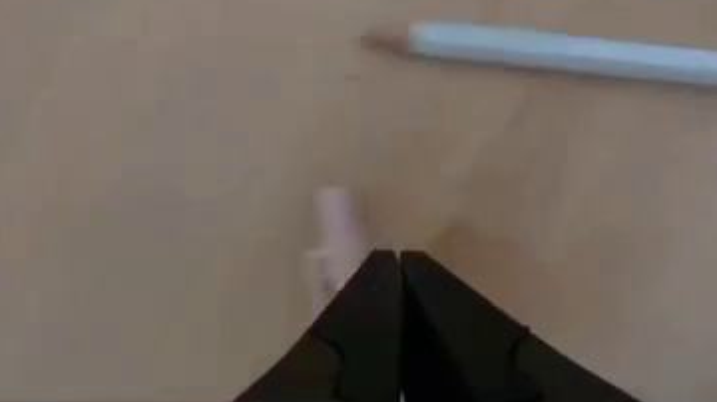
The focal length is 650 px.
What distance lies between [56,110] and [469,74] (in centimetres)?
9.0

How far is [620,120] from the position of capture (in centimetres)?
13.8

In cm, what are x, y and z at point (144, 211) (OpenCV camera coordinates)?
(-4.7, 0.2, 14.0)

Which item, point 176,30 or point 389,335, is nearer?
point 389,335

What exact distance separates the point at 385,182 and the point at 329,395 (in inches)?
3.18

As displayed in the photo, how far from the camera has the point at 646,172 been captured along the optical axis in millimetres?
138

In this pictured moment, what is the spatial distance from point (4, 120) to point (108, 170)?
0.085ft

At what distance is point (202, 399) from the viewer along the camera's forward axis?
0.141m

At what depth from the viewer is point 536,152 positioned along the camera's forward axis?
0.453 feet

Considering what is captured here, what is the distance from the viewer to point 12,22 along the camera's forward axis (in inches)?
5.46

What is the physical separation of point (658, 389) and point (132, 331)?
0.374 ft

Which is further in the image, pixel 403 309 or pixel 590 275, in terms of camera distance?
pixel 590 275

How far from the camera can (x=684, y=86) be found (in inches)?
5.39

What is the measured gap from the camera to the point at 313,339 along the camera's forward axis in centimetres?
7.4

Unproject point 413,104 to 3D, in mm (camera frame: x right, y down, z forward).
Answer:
(12, -21, 138)

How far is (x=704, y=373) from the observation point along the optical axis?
0.139 meters

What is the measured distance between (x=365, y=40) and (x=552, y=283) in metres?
0.066

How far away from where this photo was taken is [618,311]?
0.139m

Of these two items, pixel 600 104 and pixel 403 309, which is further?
pixel 600 104

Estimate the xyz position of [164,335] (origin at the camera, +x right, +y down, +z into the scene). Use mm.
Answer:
(-42, 29, 141)

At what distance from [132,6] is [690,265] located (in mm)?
133
